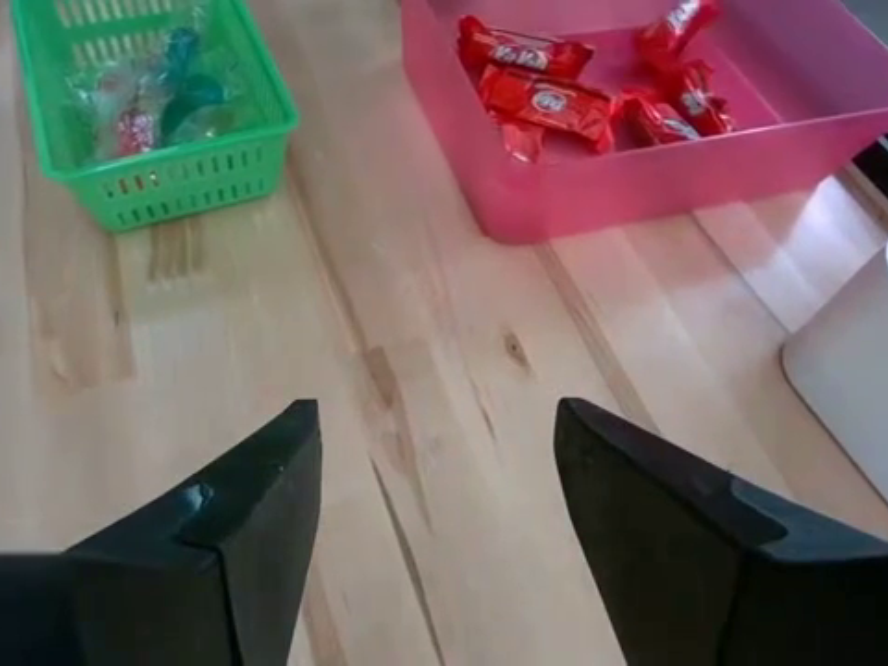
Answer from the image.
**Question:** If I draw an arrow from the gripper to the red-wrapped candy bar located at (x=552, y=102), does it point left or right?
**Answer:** right

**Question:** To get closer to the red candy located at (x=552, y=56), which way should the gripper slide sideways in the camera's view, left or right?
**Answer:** right

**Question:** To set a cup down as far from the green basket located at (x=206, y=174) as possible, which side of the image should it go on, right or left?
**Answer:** right

